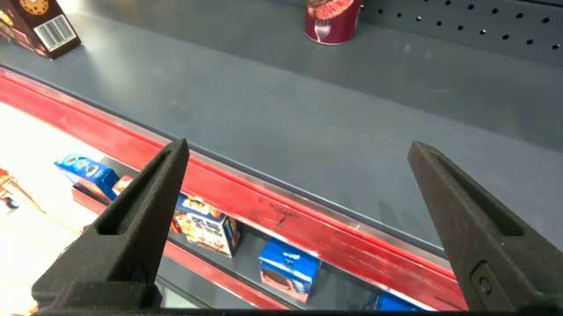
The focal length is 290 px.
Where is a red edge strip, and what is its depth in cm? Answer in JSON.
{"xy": [348, 248], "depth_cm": 21.4}
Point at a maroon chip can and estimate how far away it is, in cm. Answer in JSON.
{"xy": [332, 14], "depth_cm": 34.7}
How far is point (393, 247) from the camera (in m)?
0.20
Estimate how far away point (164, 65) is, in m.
0.33
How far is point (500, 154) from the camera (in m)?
0.26
